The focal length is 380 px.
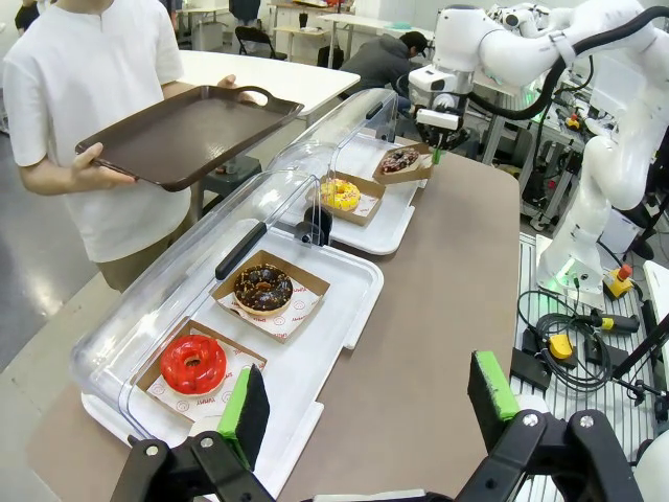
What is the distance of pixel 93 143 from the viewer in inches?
20.12

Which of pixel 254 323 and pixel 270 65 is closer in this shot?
pixel 254 323

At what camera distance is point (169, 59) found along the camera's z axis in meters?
0.708

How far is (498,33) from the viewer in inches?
21.83

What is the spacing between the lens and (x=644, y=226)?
174.1 centimetres

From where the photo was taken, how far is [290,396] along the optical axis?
18.98 inches

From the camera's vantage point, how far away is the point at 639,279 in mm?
2131

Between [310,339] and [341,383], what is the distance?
0.265 ft

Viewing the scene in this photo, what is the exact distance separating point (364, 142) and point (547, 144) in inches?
84.85

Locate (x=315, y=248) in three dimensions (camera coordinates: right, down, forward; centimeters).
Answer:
(-3.3, -1.4, 67.1)

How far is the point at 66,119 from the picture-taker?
50.8 cm

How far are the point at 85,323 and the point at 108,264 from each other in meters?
0.949

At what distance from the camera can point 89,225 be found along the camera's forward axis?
0.674 meters

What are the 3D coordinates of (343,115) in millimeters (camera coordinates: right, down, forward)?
(19, -276, 710)

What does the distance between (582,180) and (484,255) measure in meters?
0.385

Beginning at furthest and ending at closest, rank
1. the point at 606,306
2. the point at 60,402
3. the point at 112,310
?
the point at 606,306 > the point at 60,402 > the point at 112,310

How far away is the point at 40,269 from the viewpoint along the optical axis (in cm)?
161.9

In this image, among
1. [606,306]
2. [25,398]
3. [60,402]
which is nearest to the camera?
[60,402]

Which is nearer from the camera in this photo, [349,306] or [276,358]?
[276,358]

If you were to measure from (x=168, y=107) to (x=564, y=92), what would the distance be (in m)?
2.781

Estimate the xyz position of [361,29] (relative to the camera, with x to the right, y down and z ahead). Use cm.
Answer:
(25.8, -213.1, 312.9)

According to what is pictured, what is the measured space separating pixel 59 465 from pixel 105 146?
50.0cm

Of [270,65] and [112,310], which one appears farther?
[270,65]
